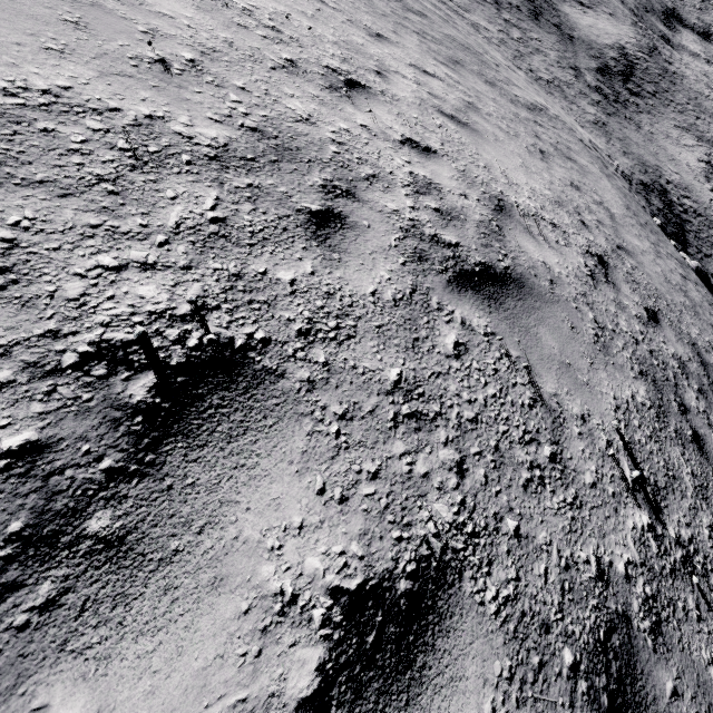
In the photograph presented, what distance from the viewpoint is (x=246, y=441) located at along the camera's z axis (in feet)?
4.12

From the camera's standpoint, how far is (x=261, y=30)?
350 centimetres

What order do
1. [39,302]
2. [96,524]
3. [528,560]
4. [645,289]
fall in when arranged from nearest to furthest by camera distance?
[96,524]
[39,302]
[528,560]
[645,289]

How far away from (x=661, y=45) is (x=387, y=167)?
105891mm

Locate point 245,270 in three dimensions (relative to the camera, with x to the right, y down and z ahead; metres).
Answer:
(-0.52, -0.40, 1.67)

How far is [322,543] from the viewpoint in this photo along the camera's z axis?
1213 mm

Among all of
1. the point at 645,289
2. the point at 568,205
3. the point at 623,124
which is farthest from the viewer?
the point at 623,124

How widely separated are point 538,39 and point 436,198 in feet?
163

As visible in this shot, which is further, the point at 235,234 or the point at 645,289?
the point at 645,289

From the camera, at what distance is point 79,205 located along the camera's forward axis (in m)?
1.43

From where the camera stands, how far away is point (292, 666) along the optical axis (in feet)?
3.30

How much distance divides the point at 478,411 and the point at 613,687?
1262mm

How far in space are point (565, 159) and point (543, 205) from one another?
5.23 meters

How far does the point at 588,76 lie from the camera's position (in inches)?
1620

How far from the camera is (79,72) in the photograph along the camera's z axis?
1837mm

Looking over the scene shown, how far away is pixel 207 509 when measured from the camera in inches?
43.1

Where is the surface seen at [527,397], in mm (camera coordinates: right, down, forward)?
(1095, 260, 2283)

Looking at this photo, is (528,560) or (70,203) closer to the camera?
(70,203)

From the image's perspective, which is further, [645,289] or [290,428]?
[645,289]

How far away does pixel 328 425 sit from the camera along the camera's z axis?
57.2 inches

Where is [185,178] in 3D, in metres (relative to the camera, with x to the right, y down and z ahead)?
(-0.86, -0.90, 1.80)

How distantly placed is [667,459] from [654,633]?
1.63m

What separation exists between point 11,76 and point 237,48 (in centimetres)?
193
